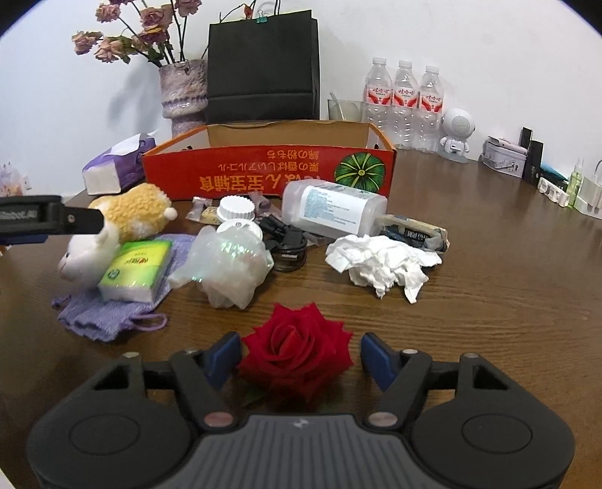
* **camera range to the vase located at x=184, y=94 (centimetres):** 53.2
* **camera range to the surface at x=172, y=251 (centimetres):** 23.8
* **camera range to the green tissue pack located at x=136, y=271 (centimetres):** 18.8
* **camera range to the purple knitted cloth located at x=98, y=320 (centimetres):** 15.3
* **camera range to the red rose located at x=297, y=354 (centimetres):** 12.8
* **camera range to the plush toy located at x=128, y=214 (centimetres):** 22.8
